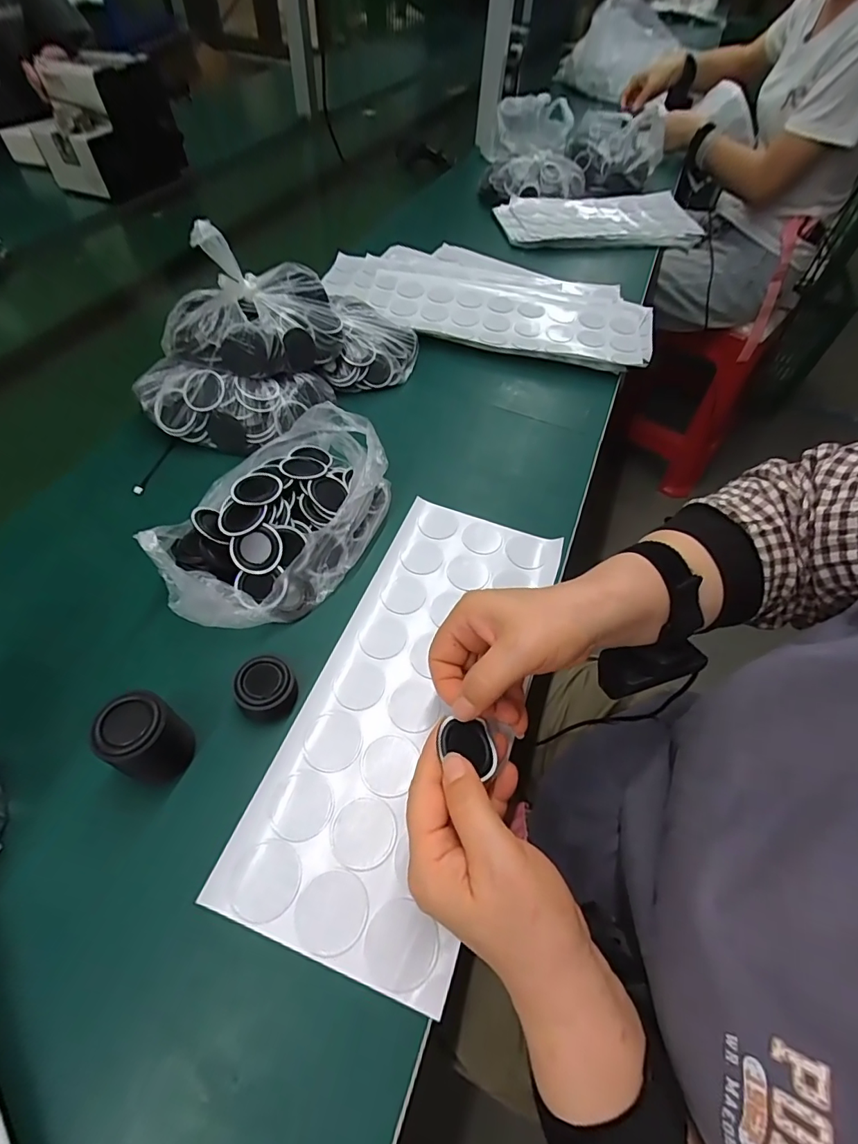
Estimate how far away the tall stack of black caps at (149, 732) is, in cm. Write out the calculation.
Opposite edges: (106, 705), (179, 777)
Actual span ≈ 6.0 cm
Span in the image = √((179 - 106)² + (777 - 705)²) = 103 px
Focal length ≈ 480 px
Distance from the camera = focal length · actual span / span in the image = 480 · 6.0 / 103 = 28.0 cm
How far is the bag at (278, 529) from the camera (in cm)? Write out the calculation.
Opposite edges: (170, 610), (385, 455)
Actual span ≈ 20.8 cm
Span in the image = √((385 - 170)² + (610 - 455)²) = 265 px
Distance from the camera = focal length · actual span / span in the image = 480 · 20.8 / 265 = 37.7 cm
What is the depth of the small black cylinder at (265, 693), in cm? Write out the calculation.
Opposite edges: (265, 655), (265, 723)
Actual span ≈ 4.6 cm
Span in the image = 723 - 655 = 68 px
Distance from the camera = focal length · actual span / span in the image = 480 · 4.6 / 68 = 32.5 cm
